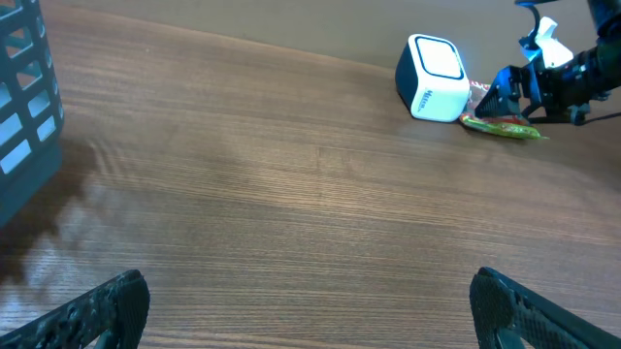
1. What's the approach-axis offset to the grey plastic basket at [31, 108] from the fingertips, in centimeters?
approximately 14.3 cm
2. Which way should the end effector shift to line up with the grey plastic basket at [31, 108], left or right?
left
3. To center the gripper's aim on the grey plastic basket at [31, 108], which vertical direction in the camera picture?
up
